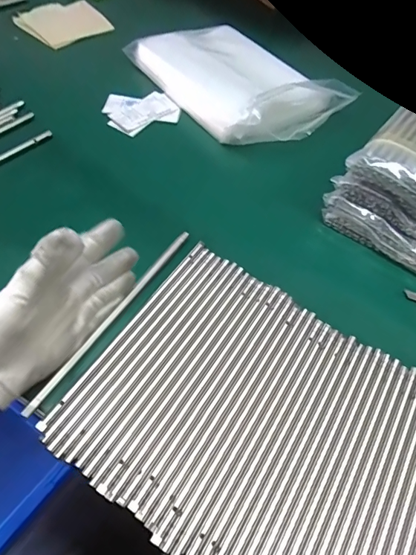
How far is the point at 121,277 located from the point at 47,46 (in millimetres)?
449

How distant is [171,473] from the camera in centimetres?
31.2

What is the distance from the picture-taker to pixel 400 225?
42.5 cm

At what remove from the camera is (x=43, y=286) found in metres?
0.294

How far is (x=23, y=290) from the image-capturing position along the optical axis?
0.934ft

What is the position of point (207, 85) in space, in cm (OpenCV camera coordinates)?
(-0.1, -26.0, 58.9)

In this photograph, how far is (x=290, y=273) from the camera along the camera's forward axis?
1.854 ft

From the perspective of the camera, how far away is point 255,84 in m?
0.593

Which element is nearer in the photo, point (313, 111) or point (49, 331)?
point (49, 331)

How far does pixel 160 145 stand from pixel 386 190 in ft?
0.903

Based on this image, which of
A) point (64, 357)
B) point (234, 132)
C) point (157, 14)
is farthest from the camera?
point (157, 14)

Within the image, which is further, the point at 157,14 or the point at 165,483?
the point at 157,14

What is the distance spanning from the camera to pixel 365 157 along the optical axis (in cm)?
39.4

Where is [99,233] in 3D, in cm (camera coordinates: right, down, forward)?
(-8.6, -3.4, 34.3)

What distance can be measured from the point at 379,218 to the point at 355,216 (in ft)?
0.081

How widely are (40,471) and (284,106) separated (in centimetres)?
88.1

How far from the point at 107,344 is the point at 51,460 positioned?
724 mm

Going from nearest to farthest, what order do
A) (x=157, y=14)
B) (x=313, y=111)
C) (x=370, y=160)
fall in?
(x=370, y=160) < (x=313, y=111) < (x=157, y=14)

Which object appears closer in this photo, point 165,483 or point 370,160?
point 165,483

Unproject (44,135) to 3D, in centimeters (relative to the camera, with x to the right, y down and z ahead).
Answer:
(-19.3, -16.8, 51.7)

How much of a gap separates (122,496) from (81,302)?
0.485 ft

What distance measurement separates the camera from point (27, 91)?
562mm

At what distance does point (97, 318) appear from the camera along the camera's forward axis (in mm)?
373
